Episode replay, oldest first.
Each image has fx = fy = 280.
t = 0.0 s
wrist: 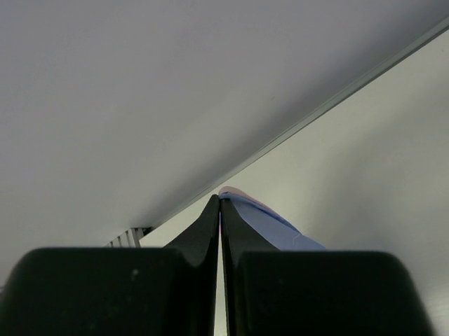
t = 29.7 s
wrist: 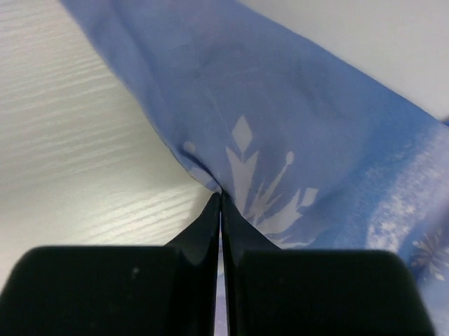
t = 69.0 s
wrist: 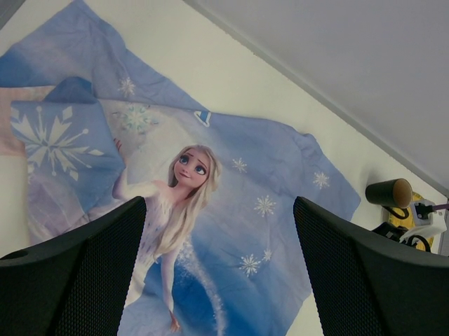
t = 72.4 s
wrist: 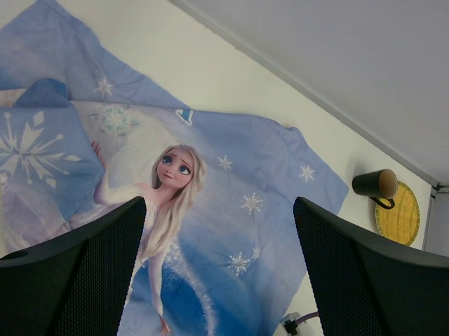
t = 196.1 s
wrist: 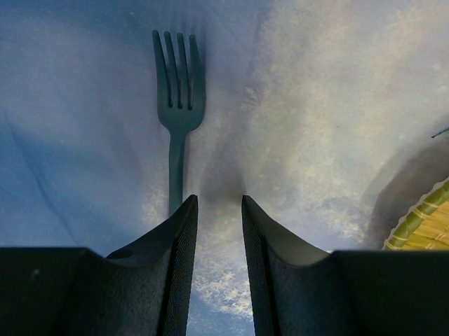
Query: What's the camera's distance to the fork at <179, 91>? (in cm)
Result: 13 centimetres
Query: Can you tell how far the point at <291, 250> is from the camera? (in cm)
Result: 8 centimetres
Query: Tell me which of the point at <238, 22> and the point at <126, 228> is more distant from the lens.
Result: the point at <126, 228>
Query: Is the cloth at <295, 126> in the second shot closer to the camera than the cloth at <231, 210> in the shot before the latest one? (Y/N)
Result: Y
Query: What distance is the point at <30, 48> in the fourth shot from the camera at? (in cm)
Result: 41 centimetres
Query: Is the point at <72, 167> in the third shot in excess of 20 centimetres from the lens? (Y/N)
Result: Y
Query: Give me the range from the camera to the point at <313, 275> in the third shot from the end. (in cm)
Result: 12 centimetres
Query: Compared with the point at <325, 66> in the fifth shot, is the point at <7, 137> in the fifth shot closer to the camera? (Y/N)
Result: N
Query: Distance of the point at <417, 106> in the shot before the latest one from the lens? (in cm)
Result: 59 centimetres
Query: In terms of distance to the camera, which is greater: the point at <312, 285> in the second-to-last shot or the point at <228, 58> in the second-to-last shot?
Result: the point at <228, 58> in the second-to-last shot
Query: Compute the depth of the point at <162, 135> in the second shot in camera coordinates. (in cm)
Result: 15 centimetres
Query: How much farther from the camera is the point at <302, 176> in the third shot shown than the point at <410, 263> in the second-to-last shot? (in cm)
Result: 53 centimetres
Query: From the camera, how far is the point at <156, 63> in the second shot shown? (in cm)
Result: 14 centimetres
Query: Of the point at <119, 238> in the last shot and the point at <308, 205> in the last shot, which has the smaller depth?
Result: the point at <308, 205> in the last shot
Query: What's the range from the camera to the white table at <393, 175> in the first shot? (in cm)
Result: 30 centimetres
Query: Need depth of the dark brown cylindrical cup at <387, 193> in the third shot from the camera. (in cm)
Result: 62 centimetres
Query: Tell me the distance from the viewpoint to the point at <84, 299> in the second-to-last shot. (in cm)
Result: 8 centimetres
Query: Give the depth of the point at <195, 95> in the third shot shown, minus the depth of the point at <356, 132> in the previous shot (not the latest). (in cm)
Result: -18 centimetres
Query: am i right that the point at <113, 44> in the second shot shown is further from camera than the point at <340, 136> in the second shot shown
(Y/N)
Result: N
